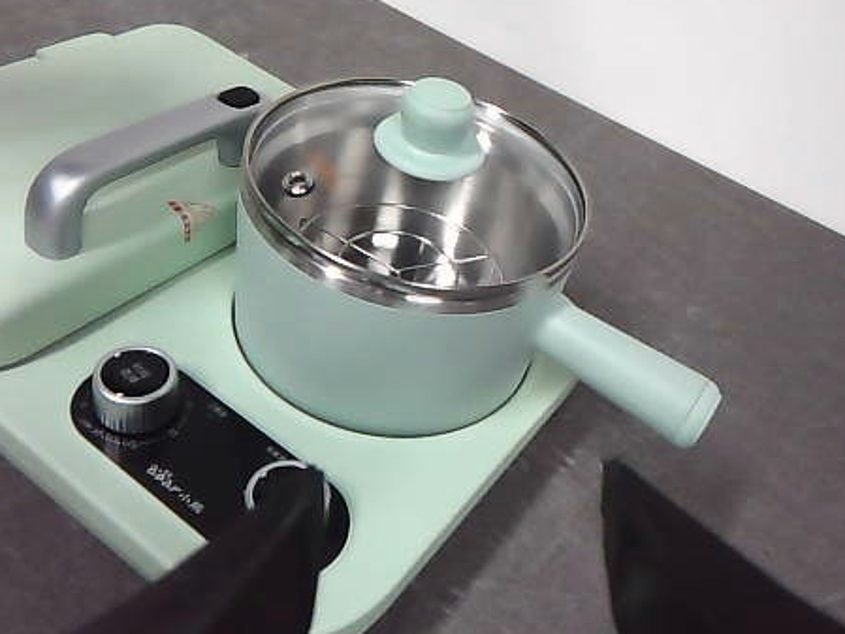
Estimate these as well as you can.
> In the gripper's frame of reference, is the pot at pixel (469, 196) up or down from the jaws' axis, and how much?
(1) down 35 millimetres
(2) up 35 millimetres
1
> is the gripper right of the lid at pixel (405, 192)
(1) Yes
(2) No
1
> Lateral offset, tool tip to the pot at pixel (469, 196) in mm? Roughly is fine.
right 4 millimetres
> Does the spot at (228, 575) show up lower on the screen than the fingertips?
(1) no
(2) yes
2
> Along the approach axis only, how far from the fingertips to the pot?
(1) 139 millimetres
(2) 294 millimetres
2
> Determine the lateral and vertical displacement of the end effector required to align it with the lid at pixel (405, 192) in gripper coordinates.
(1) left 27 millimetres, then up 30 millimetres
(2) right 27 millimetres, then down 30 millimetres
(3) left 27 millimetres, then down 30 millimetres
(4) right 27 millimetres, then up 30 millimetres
3
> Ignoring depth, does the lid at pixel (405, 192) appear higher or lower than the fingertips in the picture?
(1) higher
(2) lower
1
